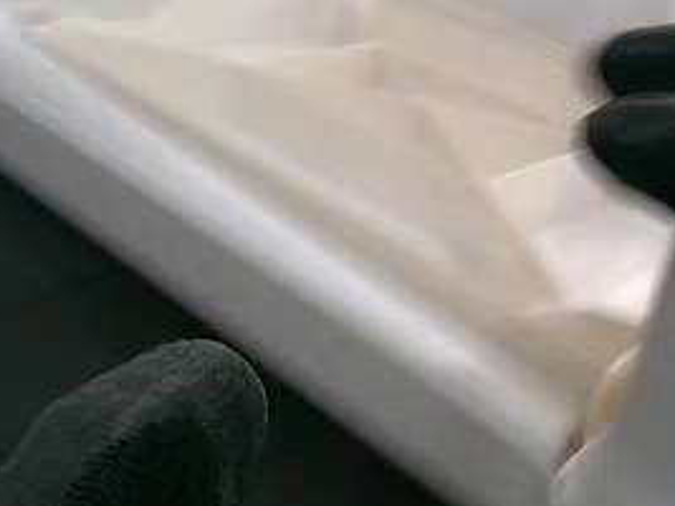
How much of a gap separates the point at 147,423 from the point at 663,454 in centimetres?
16.9

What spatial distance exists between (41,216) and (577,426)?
23.5 cm

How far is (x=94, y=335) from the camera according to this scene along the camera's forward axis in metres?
0.345

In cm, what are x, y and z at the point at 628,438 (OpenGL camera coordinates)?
(6.7, -4.3, -22.9)

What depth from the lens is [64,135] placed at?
0.378 metres

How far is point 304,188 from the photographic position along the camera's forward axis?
348mm

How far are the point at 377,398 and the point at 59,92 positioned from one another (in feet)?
0.613

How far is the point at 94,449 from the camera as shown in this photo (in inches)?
3.02

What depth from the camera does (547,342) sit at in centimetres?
27.7

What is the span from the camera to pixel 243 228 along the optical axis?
0.322 meters

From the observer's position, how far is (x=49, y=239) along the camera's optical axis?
0.395m

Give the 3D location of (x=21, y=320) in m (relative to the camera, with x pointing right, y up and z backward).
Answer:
(-0.098, -0.021, -0.348)

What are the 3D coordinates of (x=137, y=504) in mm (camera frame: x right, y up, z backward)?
(-14, -18, -77)

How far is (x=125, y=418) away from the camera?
0.081m

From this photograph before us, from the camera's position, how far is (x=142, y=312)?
36.0cm
